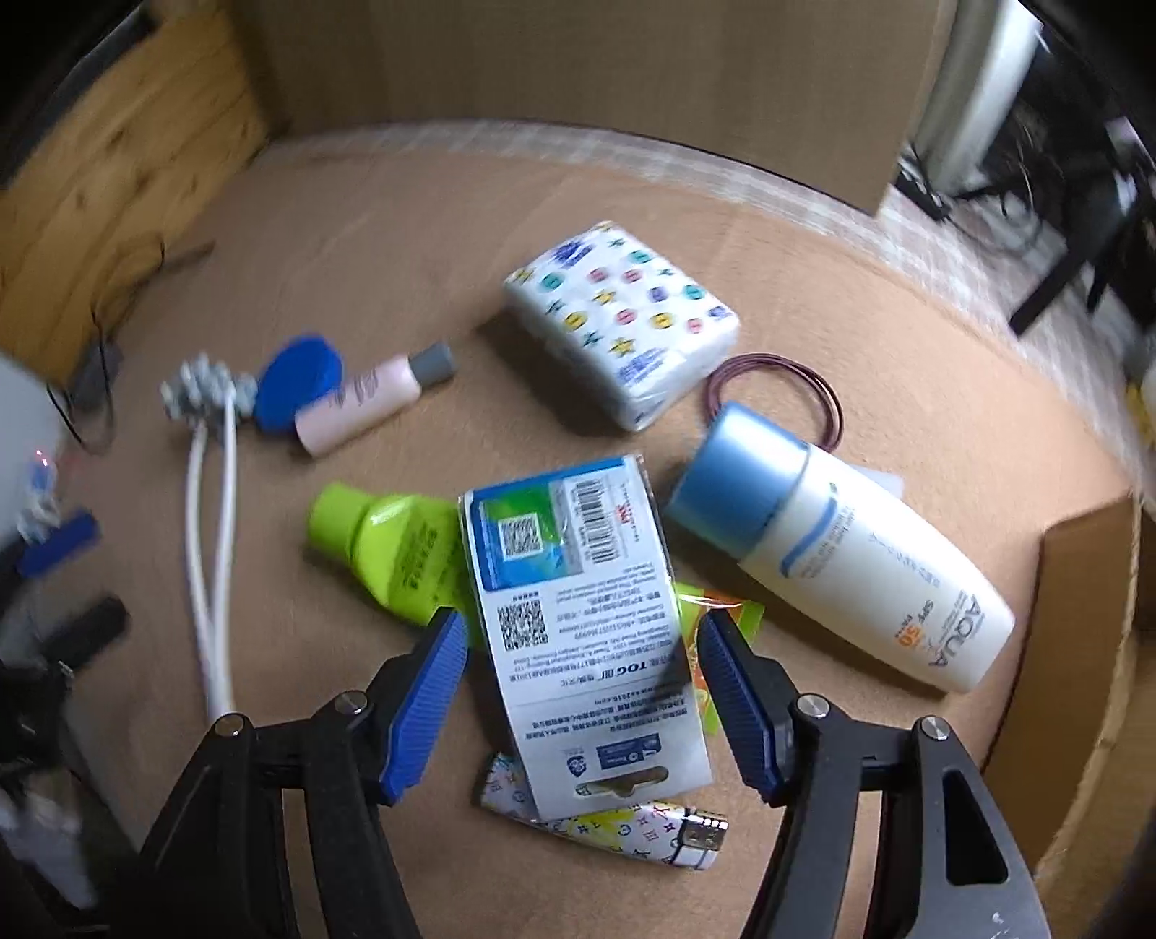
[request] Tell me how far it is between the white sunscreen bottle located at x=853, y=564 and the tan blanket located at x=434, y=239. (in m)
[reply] 0.247 m
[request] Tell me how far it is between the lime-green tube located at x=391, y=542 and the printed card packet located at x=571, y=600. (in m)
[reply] 0.066 m
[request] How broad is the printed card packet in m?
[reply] 0.057 m
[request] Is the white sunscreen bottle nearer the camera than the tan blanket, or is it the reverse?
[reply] The white sunscreen bottle
